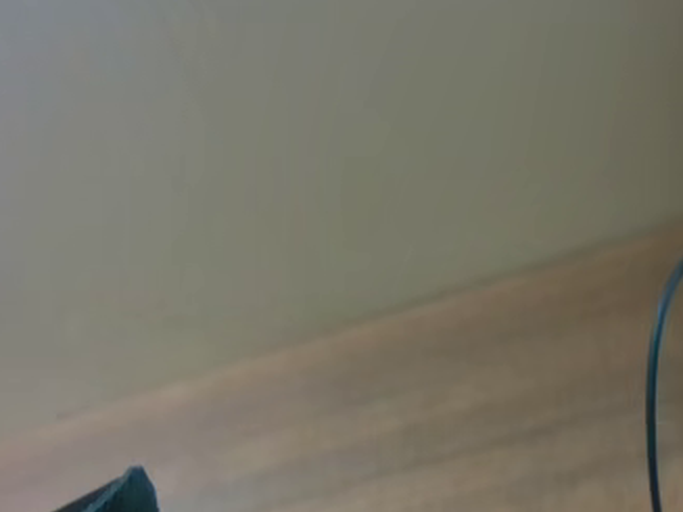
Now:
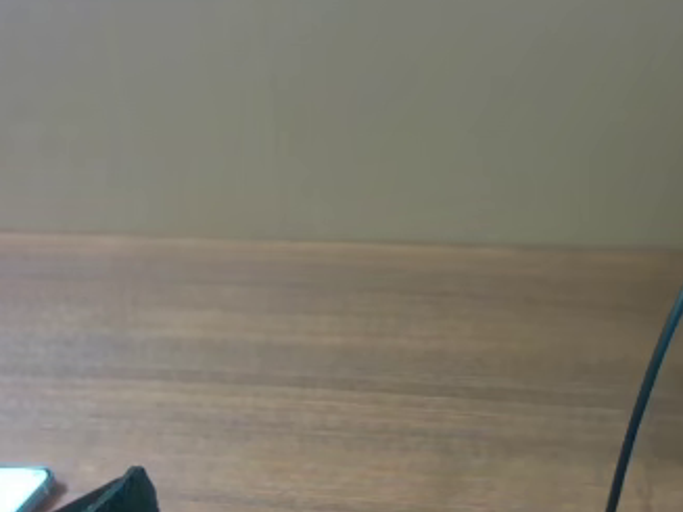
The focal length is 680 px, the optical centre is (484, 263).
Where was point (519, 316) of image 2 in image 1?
[547, 342]
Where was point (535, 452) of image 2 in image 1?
[596, 475]
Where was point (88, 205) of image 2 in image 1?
[145, 366]
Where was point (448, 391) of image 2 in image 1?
[505, 441]
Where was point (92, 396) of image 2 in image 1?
out of view
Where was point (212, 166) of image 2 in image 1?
[236, 296]
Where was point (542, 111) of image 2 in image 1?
[504, 146]
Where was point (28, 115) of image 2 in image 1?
[66, 311]
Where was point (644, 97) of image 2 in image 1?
[590, 100]
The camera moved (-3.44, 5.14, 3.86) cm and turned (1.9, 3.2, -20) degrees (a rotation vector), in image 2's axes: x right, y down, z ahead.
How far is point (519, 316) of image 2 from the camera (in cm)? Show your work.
Same point in image 1: (547, 342)
Lens distortion: small
With the camera's turn undone = (547, 342) rotated by (-1.9, -3.2, 20) degrees = (475, 375)
Parallax in y = 375 − 316 = 59 px
Pixels from centre = 375 − 263 = 112 px
Depth = (focal length × move down − pixels from centre × move ahead) ÷ parallax = (680 × 5.14 − 112 × 3.86) ÷ 59 = (3495.2 − 432.32) ÷ 59 = 3062.88 ÷ 59 = 51.9 cm
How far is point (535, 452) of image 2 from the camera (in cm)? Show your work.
Same point in image 1: (596, 475)
Lens distortion: small
With the camera's turn undone = (596, 475) rotated by (-1.9, -3.2, 20) degrees = (476, 518)
Parallax in y = 518 − 452 = 66 px
Pixels from centre = 518 − 263 = 255 px
Depth = (focal length × move down − pixels from centre × move ahead) ÷ parallax = (680 × 5.14 − 255 × 3.86) ÷ 66 = (3495.2 − 984.3) ÷ 66 = 2510.9 ÷ 66 = 38.0 cm
